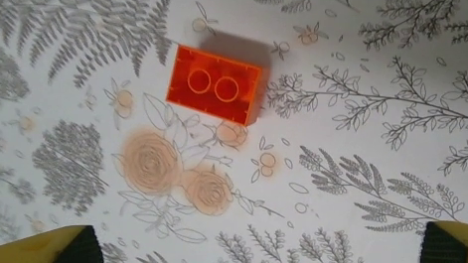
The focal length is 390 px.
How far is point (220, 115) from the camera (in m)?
0.202
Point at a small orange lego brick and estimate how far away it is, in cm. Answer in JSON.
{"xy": [220, 86], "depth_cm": 20.3}
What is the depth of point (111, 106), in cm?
24.5
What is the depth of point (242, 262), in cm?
22.8
